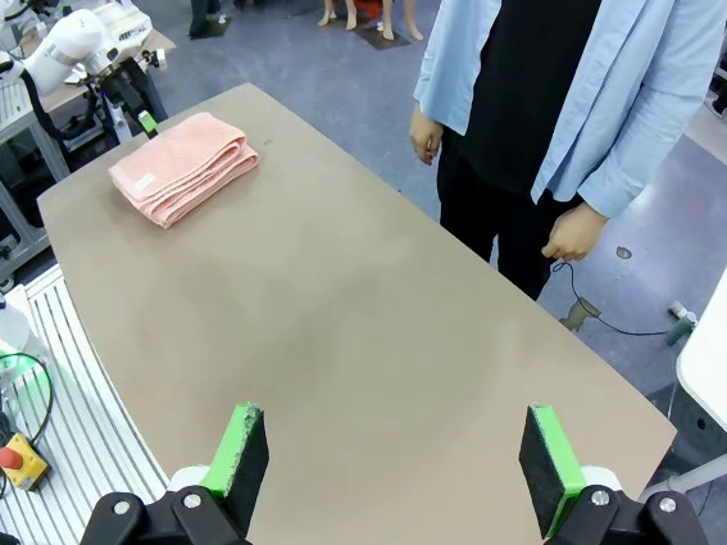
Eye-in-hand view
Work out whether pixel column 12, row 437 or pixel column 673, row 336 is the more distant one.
Pixel column 673, row 336 is further.

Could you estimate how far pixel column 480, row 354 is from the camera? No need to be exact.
Pixel column 480, row 354 sits about 0.7 m away.

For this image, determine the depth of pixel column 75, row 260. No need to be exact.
Around 0.8 m.

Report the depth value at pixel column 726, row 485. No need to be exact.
Close to 1.2 m.

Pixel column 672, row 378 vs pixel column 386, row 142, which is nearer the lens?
Pretty sure it's pixel column 672, row 378.

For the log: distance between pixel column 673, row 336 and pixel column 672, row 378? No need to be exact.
Around 0.2 m, point to point.

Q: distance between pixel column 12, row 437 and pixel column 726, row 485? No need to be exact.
Just about 2.2 m.

